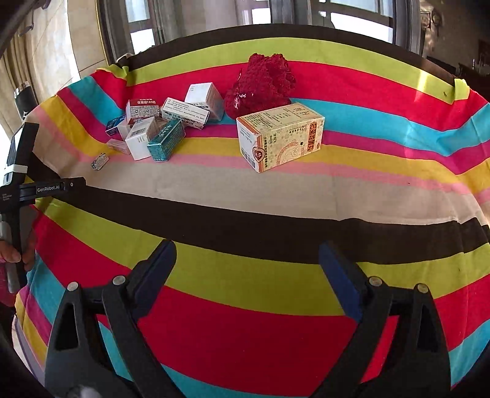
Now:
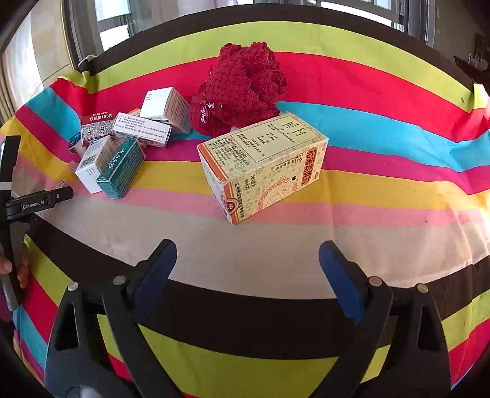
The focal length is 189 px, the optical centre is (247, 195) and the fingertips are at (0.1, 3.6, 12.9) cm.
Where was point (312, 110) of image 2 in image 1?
[314, 104]
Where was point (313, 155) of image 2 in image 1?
[314, 127]
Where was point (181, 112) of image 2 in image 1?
[216, 102]
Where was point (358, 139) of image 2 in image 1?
[352, 126]
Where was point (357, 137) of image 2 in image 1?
[351, 125]
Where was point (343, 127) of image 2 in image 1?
[339, 117]
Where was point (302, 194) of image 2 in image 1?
[308, 157]
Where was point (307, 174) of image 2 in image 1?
[311, 142]
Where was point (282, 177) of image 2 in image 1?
[293, 140]
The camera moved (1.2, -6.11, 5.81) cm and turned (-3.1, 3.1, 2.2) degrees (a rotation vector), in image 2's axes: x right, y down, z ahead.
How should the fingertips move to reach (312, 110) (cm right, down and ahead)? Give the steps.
Match in image 1: (314, 104)
Lens distortion: too large to triangulate
Depth by eye ~ 20.3 cm
Right of the camera ~ 7.9 cm
Down from the camera ~ -10.3 cm
From the fingertips = (right, down, depth) - fingertips = (7.9, -10.3, 20.3) - (0.1, 3.6, 12.9) = (7.8, -13.9, 7.4) cm
Would closing now pinch that exact spot? no
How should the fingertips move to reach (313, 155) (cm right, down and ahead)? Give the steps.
Match in image 1: (314, 127)
Lens distortion: too large to triangulate
Depth by eye ~ 14.9 cm
Right of the camera ~ 5.6 cm
Down from the camera ~ -3.4 cm
From the fingertips = (right, down, depth) - fingertips = (5.6, -3.4, 14.9) - (0.1, 3.6, 12.9) = (5.5, -7.0, 2.0) cm
Would closing now pinch that exact spot? no
